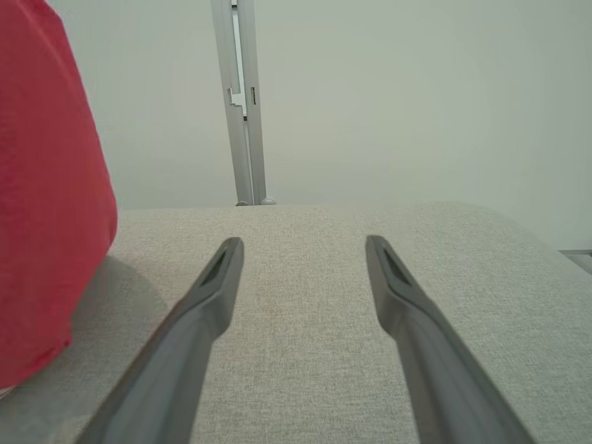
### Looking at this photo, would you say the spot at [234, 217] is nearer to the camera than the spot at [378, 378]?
no

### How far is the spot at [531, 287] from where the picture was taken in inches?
Estimated at 11.9 inches.

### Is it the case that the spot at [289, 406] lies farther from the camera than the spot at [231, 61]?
no

